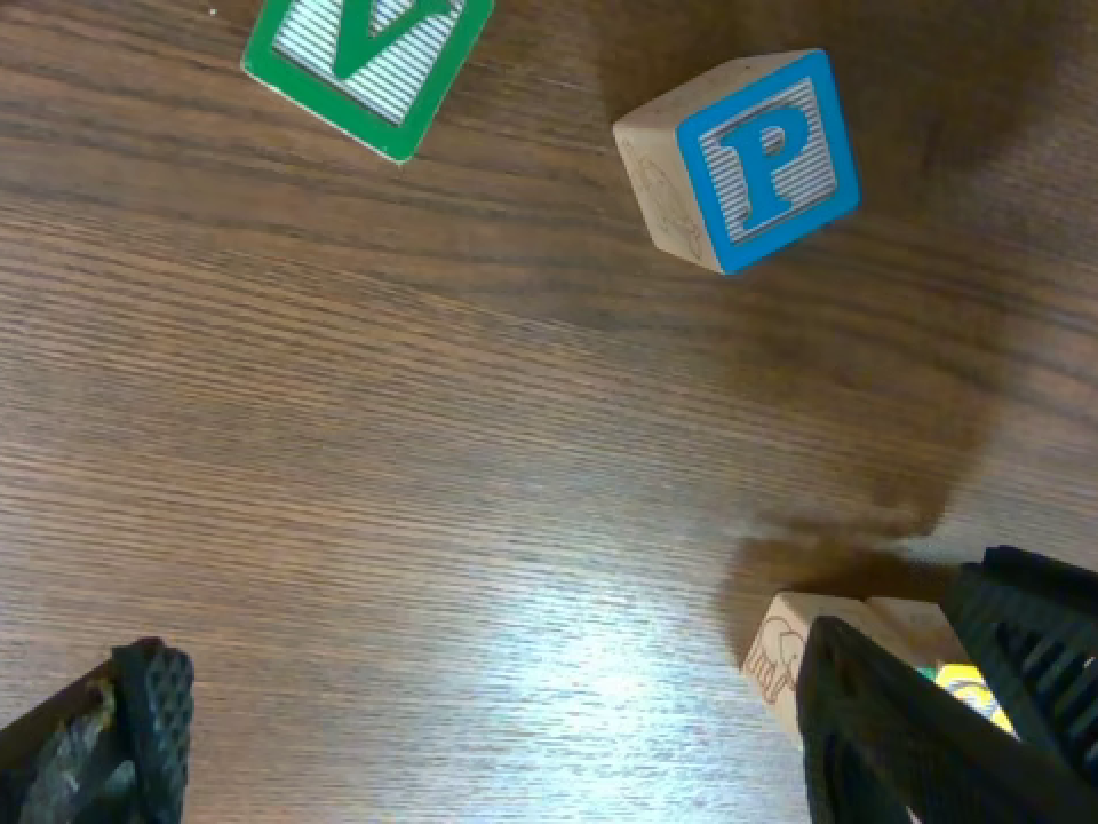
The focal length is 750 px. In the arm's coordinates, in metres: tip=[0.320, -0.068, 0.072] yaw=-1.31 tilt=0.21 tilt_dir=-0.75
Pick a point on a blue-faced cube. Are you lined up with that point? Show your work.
Blue-faced cube: pixel (735, 147)
Spot straight below the gripper: (403, 439)
Offset right in the picture ≈ 0.058 m
Offset up in the picture ≈ 0.064 m
Picture right, in the arm's axes = (cos(yaw), sin(yaw)) = (cos(-1.31), sin(-1.31)) = (0.258, -0.966)
Picture up, in the arm's axes = (-sin(yaw), cos(yaw)) = (0.966, 0.258)
Move = offset right * picture right + offset up * picture up = 0.058 * (0.258, -0.966) + 0.064 * (0.966, 0.258) = (0.077, -0.040) m
Target = tip + move = (0.320, -0.068) + (0.077, -0.040) = (0.397, -0.108) m
Length of the move = sqrt(0.077^2 + (-0.040)^2) = 0.087 m
Lined up (within 0.02 m)? 0.087 >= 0.02, so no
